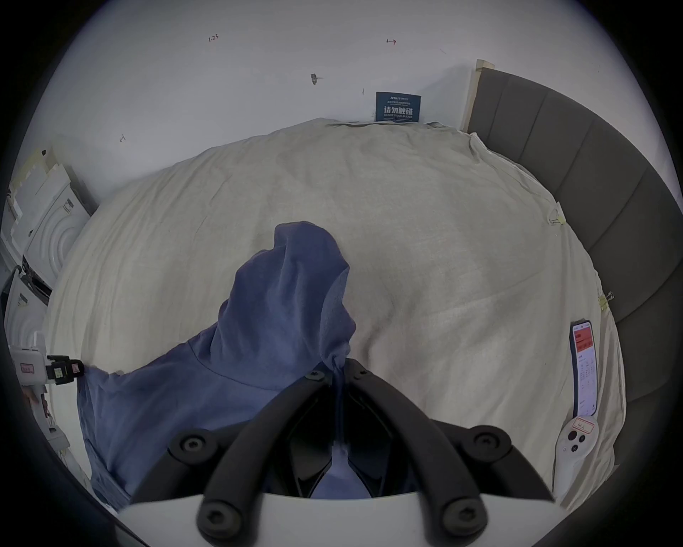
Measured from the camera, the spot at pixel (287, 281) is 16.7 cm away.
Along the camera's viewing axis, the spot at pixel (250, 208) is 30.7 cm out.
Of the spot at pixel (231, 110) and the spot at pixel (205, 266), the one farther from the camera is the spot at pixel (231, 110).
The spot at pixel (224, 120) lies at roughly 55.4 cm from the camera.
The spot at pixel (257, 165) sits 40.5 cm from the camera.
